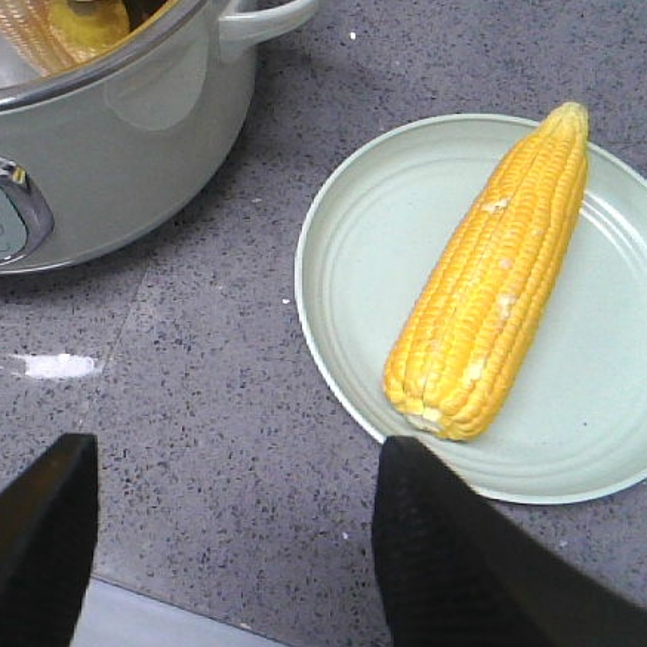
> Tell me whether the electric pot @ (111, 138) is left or right of the pale green plate @ (643, 375) in the image.
left
> in the photo, does the electric pot @ (111, 138) have to go down or up to get to the pale green plate @ (643, 375)?
down
